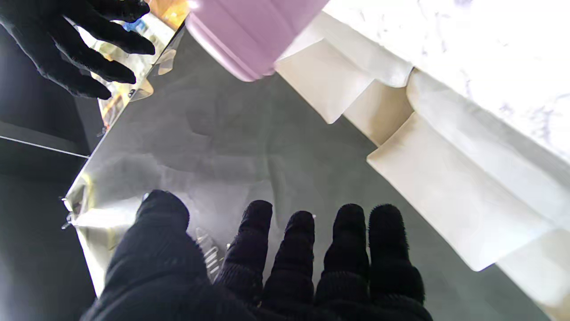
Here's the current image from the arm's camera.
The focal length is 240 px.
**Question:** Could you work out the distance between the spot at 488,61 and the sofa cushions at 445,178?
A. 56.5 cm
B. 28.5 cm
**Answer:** B.

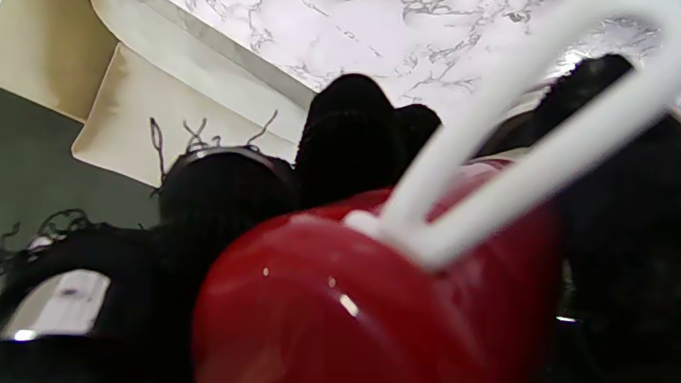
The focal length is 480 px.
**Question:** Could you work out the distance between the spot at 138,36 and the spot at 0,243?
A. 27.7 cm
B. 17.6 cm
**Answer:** A.

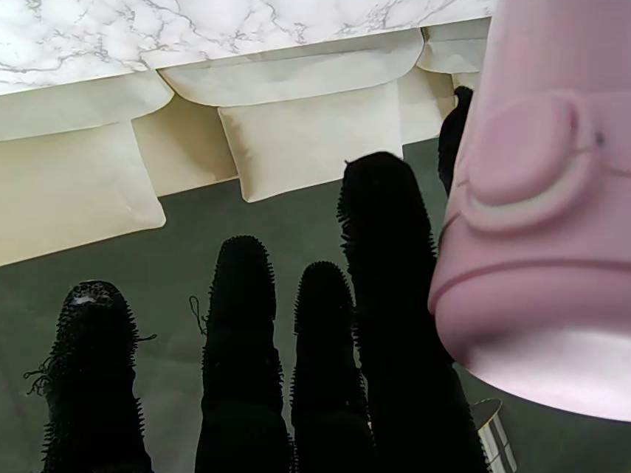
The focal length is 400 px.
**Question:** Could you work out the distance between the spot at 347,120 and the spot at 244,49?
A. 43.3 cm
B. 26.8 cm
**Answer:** B.

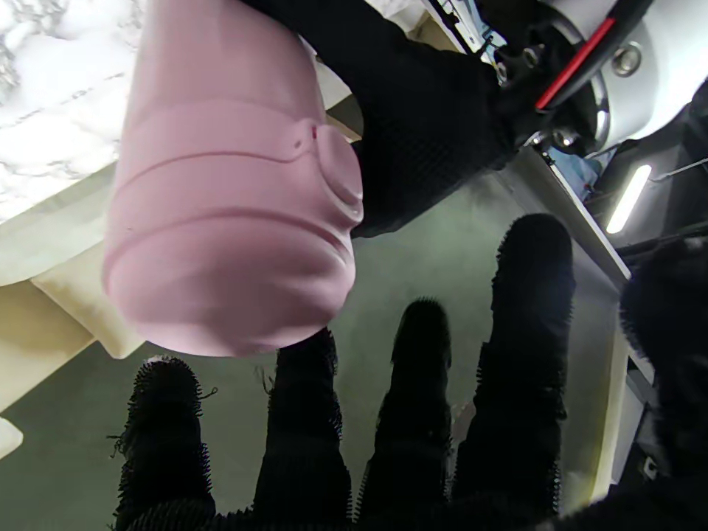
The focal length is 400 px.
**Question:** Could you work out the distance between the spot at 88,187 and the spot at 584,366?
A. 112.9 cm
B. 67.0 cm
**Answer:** A.

